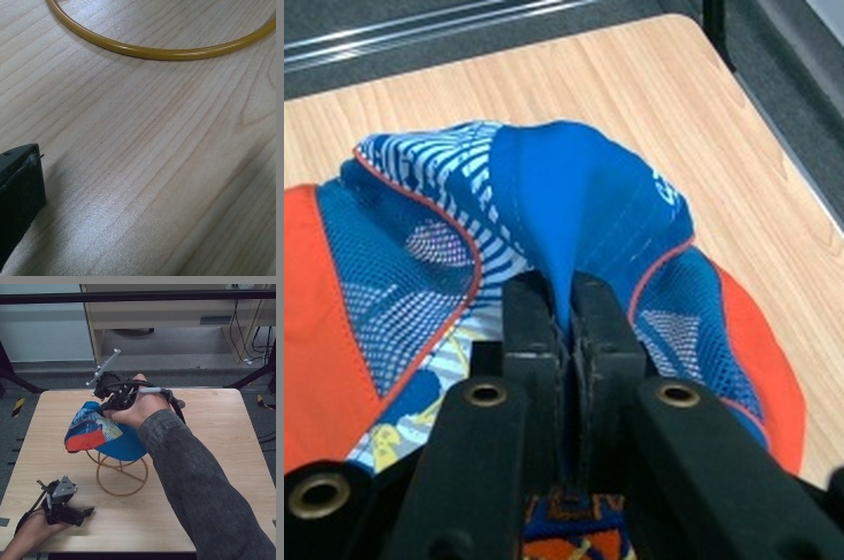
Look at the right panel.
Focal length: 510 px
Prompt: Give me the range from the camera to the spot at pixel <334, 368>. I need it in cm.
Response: 11.4 cm.

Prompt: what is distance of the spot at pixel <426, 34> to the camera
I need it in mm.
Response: 1277 mm.

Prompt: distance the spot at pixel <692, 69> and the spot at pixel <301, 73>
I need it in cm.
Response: 104.6 cm.

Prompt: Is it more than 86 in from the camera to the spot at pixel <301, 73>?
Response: No.

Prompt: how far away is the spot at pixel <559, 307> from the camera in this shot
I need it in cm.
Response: 9.1 cm.

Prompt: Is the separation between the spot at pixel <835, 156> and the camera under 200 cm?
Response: Yes.

